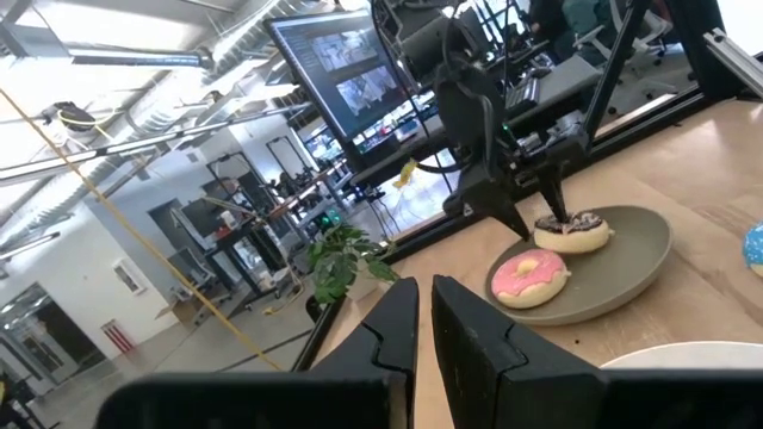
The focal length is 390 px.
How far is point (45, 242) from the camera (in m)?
4.280
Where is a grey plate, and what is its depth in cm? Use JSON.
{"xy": [613, 272], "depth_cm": 38.4}
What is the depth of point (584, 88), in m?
0.943
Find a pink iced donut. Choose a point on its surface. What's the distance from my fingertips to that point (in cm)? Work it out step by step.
Where the fingertips would meet: pixel (420, 285), depth ≈ 11.0 cm
Pink iced donut: pixel (531, 275), depth ≈ 41.4 cm
Ahead = object depth - fingertip depth = 41.4 - 11.0 = 30.4 cm
Right of the fingertips ≈ 14.7 cm
Down from the fingertips ≈ 4.3 cm
Total distance = √(ahead² + right² + down²) = √(30.4² + 14.7² + 4.3²) = 34.0 cm
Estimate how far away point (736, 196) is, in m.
0.387
